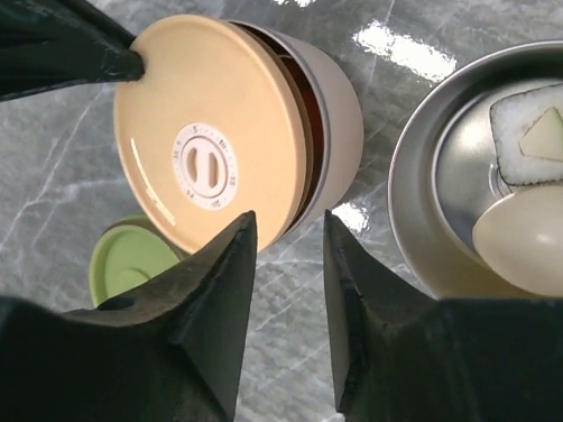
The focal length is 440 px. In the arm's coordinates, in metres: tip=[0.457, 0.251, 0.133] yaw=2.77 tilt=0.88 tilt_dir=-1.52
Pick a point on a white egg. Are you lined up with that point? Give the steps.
White egg: at (557, 241)
Going straight down, the gripper lands at: (384, 184)
Offset right in the image ≈ 0.085 m
Offset up in the image ≈ -0.014 m
Image right, in the arm's axes = (cos(yaw), sin(yaw)) = (cos(2.77), sin(2.77)) = (-0.932, 0.363)
Image up, in the arm's axes = (-sin(yaw), cos(yaw)) = (-0.363, -0.932)
Move = offset right × image right + offset up × image up = 0.085 × (-0.932, 0.363) + (-0.014) × (-0.363, -0.932) = (-0.074, 0.044) m
Goal = tip + move = (0.457, 0.251) + (-0.074, 0.044) = (0.383, 0.295) m
Length of the move = √((-0.074)² + 0.044²) = 0.086 m
Lined up (within 0.02 m)? 0.086 ≥ 0.02, so no
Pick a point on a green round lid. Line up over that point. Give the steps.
Green round lid: at (131, 255)
Going straight down, the gripper lands at: (384, 184)
Offset right in the image ≈ -0.190 m
Offset up in the image ≈ -0.064 m
Image right, in the arm's axes = (cos(yaw), sin(yaw)) = (cos(2.77), sin(2.77)) = (-0.932, 0.363)
Image up, in the arm's axes = (-sin(yaw), cos(yaw)) = (-0.363, -0.932)
Move = offset right × image right + offset up × image up = -0.190 × (-0.932, 0.363) + (-0.064) × (-0.363, -0.932) = (0.200, -0.009) m
Goal = tip + move = (0.457, 0.251) + (0.200, -0.009) = (0.657, 0.242) m
Length of the move = √(0.200² + (-0.009)²) = 0.200 m
Lined up before moving (within 0.02 m)? 0.200 ≥ 0.02, so no
